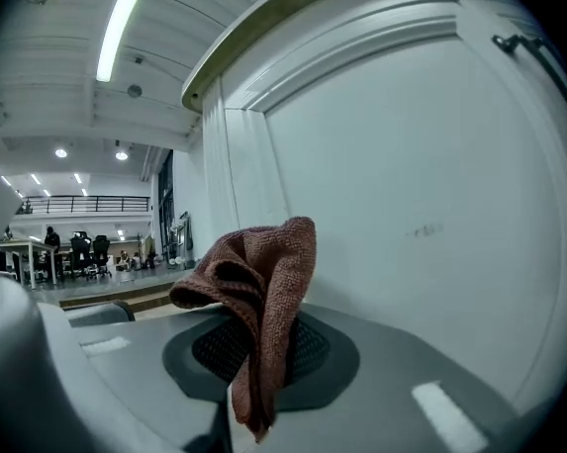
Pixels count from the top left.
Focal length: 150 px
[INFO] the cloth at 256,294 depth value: 7.8 cm
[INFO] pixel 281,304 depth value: 7.1 cm
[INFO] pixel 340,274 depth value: 9.2 cm
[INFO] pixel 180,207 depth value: 289.9 cm
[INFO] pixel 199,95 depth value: 18.2 cm
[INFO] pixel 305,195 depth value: 10.5 cm
